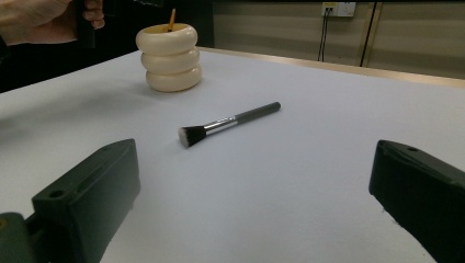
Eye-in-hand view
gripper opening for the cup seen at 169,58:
9.6 cm
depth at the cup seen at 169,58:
38.2 cm
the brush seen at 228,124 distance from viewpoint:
30.7 cm
